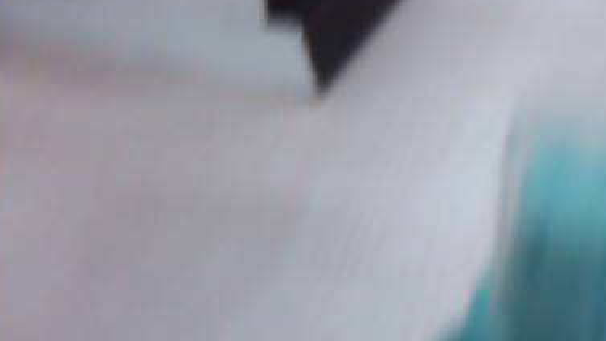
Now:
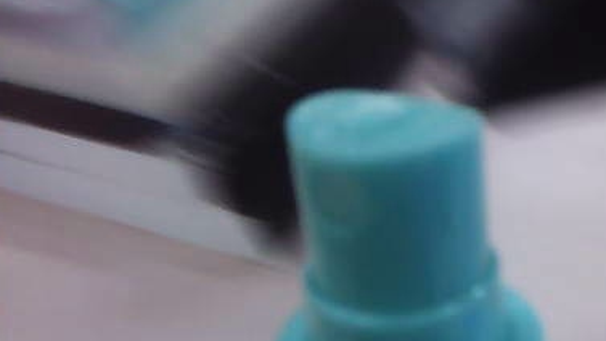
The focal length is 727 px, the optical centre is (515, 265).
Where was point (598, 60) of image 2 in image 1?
moved
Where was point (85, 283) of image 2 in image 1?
[57, 119]
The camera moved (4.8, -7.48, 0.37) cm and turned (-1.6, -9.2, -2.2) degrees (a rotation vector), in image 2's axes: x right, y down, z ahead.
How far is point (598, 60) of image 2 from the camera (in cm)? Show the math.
In image 1: it moved, so can't triangulate
Estimated depth ≈ 15.3 cm
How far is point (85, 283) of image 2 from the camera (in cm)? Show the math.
In image 1: (57, 119)
Lens distortion: small
Without the rotation = (57, 119) rotated by (1.6, 9.2, 2.2) degrees = (210, 96)
Disparity in y = 96 − 283 = -187 px
Pixels from centre = 96 − 265 = -169 px
Depth = (focal length × move down − pixels from centre × move ahead) ÷ disparity = (727 × (-7.48) − (-169) × 0.37) ÷ (-187) = (-5437.96 − (-62.53)) ÷ (-187) = -5375.43 ÷ (-187) = 28.7 cm
